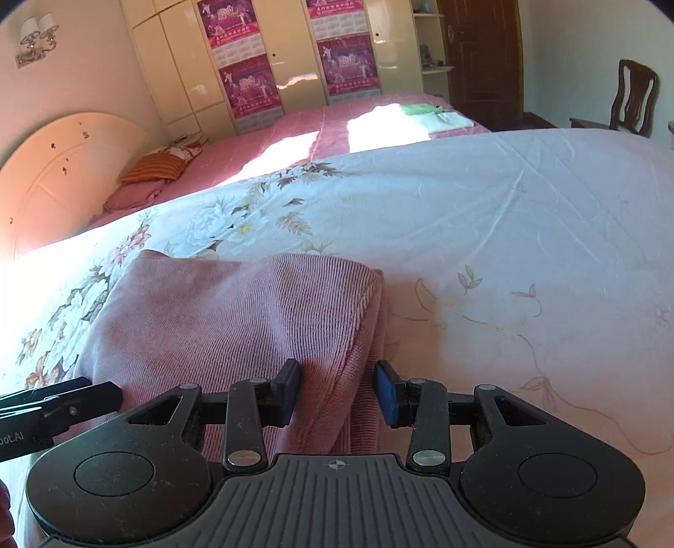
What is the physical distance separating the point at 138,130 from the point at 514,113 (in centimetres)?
342.5

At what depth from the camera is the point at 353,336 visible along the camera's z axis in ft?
0.47

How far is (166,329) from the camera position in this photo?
0.17 meters

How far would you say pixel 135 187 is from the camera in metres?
1.45

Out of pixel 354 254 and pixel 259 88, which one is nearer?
pixel 354 254

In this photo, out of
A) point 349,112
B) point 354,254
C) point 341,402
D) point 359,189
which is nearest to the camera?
point 341,402

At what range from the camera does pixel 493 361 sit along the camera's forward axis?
16.5cm

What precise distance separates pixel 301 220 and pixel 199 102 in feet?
8.08

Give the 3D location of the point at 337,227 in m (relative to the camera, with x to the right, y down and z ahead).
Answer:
(0.000, -0.058, 0.286)

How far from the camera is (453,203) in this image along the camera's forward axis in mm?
272

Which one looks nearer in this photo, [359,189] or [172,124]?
[359,189]

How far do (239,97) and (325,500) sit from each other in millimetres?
2624

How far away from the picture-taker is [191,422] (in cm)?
7.1

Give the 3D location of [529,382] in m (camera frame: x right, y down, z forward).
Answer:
(0.109, 0.052, 0.150)

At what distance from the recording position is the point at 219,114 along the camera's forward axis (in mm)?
2109

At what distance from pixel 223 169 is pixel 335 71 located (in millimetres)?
1291

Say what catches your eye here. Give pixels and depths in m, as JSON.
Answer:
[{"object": "wardrobe", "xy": [188, 62], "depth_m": 1.747}, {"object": "garment", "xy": [236, 311], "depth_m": 0.174}]

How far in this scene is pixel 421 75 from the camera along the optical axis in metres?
1.96
